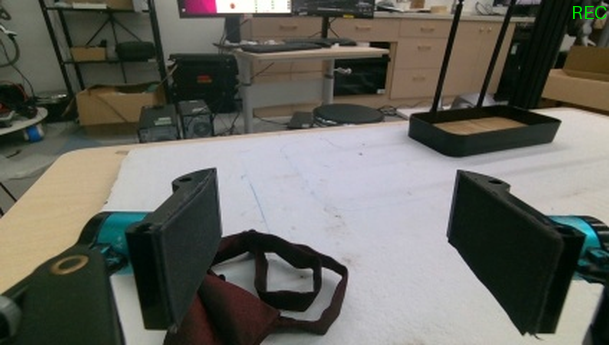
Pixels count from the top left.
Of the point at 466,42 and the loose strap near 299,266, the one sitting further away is the point at 466,42.
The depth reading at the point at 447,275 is 8.2 in.
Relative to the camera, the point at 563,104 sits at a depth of 69.0 in.
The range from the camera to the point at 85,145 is 80.3 in.
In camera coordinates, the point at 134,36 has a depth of 104.5 in.
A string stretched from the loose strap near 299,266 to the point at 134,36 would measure 122.3 in.
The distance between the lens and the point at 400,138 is 17.5 in.
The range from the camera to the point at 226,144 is 16.2 in.
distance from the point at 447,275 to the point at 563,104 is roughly 83.3 in
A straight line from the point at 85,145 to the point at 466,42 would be 129.7 in long.
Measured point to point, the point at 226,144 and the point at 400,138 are 9.5 in apart.
